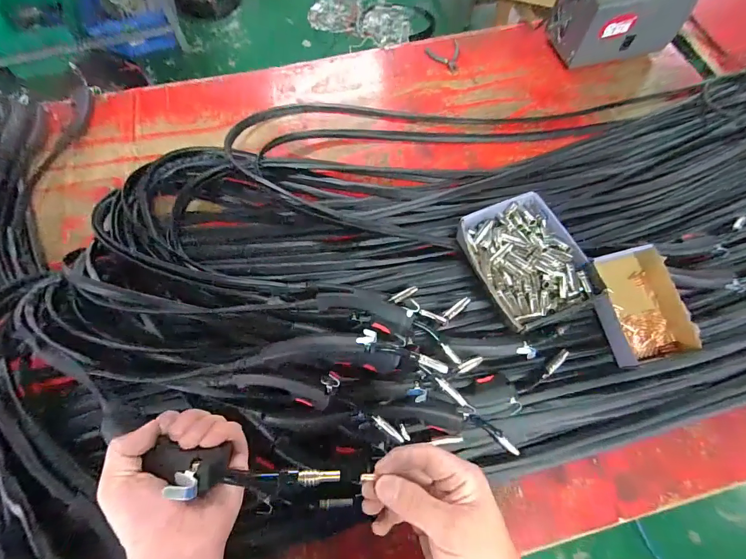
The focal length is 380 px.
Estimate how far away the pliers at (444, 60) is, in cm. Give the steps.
Opposite edges: (424, 52), (459, 52)
Actual size across the view ≈ 9.9 cm
Size in pixels = 459 − 424 = 35 px
Depth = focal length × actual size / size in pixels = 380 × 9.9 / 35 = 107.5 cm
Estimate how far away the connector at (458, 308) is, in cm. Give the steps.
Opposite edges: (444, 317), (470, 298)
Actual size across the view ≈ 5.8 cm
Size in pixels = √((470 − 444)² + (317 − 298)²) = 32 px
Depth = focal length × actual size / size in pixels = 380 × 5.8 / 32 = 68.9 cm
